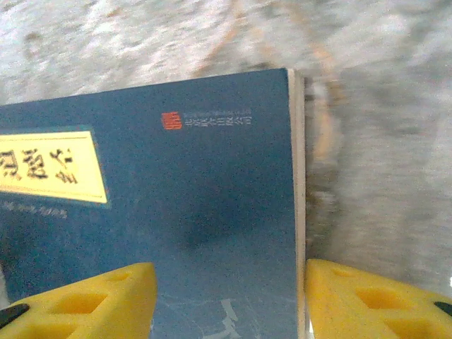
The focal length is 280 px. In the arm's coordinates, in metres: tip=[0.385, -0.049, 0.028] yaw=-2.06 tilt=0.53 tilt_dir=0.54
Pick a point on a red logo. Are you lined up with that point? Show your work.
Red logo: pixel (172, 120)
Spot straight below the gripper: (231, 272)
Gap right in the image ≈ -0.018 m
Gap up in the image ≈ 0.051 m
Image right, in the arm's axes = (cos(yaw), sin(yaw)) = (cos(-2.06), sin(-2.06)) = (-0.470, -0.883)
Image up, in the arm's axes = (-sin(yaw), cos(yaw)) = (0.883, -0.470)
Move = gap right · image right + gap up · image up = -0.018 · (-0.470, -0.883) + 0.051 · (0.883, -0.470) = (0.053, -0.008) m
Target = tip + move = (0.385, -0.049) + (0.053, -0.008) = (0.438, -0.057) m
Distance to move = √(0.053² + (-0.008)²) = 0.054 m
Lined up (within 0.02 m)? 0.054 ≥ 0.02, so no
